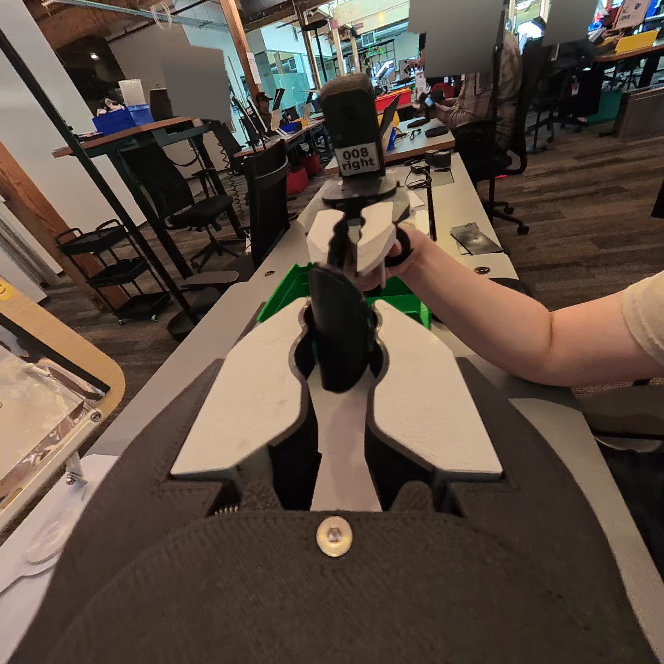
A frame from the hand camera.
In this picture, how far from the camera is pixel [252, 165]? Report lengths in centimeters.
103.1 cm

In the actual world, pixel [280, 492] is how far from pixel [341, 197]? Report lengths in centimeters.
35.6 cm

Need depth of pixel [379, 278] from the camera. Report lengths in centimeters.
30.3 cm

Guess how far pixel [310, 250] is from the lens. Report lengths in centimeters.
23.9 cm

